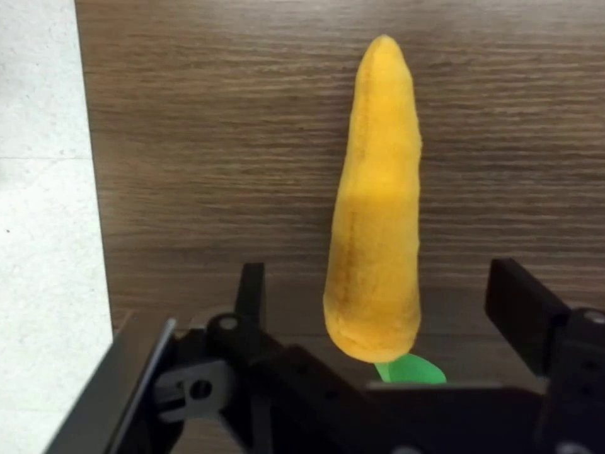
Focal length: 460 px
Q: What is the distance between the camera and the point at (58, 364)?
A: Around 1106 mm.
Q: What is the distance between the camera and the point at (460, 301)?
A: Around 200 mm.
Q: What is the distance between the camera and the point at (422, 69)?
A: Around 175 mm.
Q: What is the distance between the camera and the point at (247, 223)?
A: Around 199 mm.
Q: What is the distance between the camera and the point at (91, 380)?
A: Around 95 mm.
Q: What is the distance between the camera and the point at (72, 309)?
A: Around 1053 mm.
